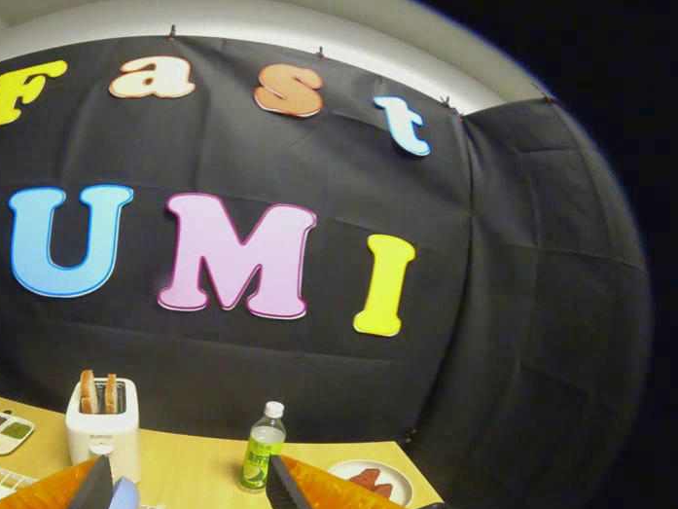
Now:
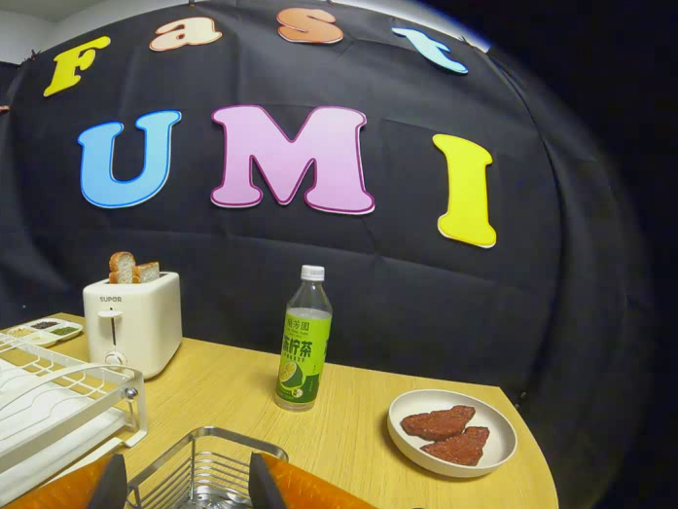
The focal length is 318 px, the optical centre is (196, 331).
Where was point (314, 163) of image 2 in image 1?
[260, 269]
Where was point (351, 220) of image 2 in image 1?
[283, 323]
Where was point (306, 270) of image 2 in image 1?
[270, 408]
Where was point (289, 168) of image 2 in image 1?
[236, 273]
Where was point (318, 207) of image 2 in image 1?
[257, 313]
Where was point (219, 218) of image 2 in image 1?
[163, 317]
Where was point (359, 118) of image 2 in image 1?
[309, 219]
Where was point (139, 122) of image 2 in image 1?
[85, 194]
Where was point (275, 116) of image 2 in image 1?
[231, 211]
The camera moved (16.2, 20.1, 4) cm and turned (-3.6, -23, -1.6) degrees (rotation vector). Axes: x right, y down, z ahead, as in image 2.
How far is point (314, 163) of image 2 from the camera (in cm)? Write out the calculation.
Match in image 1: (260, 269)
Lens distortion: too large to triangulate
Depth by eye ≈ 53.4 cm
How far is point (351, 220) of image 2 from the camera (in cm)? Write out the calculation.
Match in image 1: (283, 323)
Lens distortion: too large to triangulate
Depth by eye ≈ 54.7 cm
